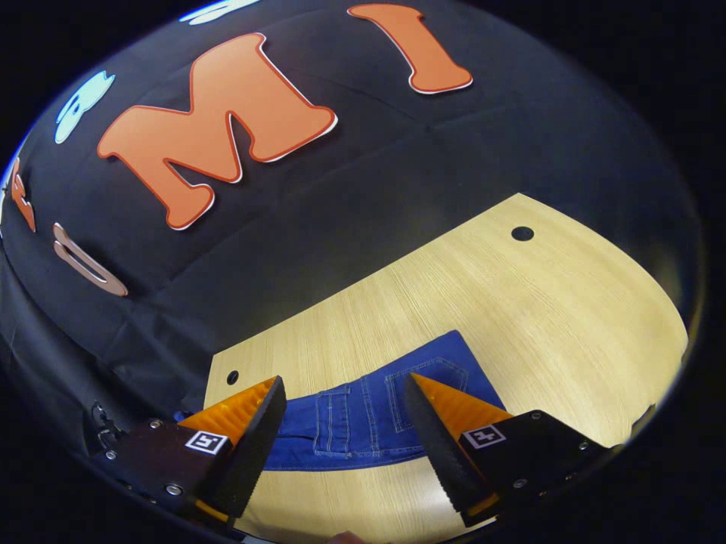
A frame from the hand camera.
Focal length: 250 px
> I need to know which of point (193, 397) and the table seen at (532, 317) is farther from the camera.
point (193, 397)
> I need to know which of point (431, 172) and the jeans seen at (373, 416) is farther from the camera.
point (431, 172)
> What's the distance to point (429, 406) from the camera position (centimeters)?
approx. 10.3 cm
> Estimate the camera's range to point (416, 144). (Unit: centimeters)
approx. 37.9 cm
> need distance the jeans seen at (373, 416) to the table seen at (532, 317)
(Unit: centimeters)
approx. 30.3 cm
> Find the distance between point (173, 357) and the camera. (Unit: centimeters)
approx. 56.8 cm
